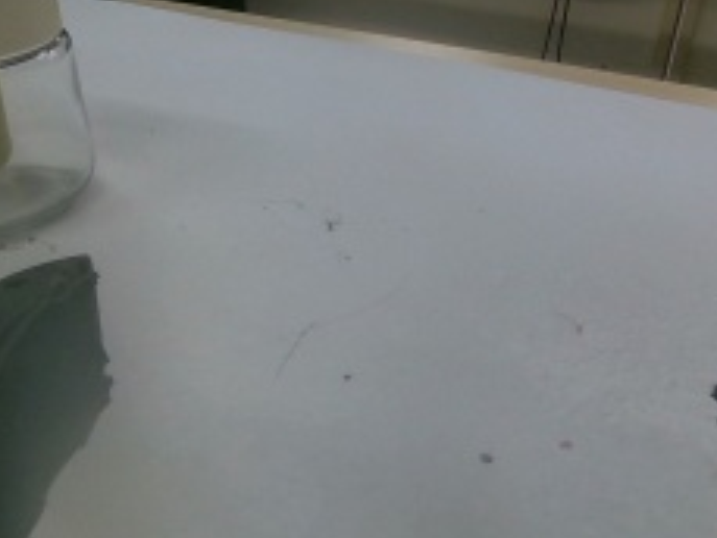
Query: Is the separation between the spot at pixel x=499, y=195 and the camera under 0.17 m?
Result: No.
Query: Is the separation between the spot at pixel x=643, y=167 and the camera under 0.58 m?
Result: Yes.
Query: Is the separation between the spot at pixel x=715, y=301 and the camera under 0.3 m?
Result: Yes.
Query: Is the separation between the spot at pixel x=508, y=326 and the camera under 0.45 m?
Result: Yes.
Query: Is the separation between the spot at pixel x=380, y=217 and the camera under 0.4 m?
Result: Yes.
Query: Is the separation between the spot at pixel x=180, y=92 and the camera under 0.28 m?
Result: No.
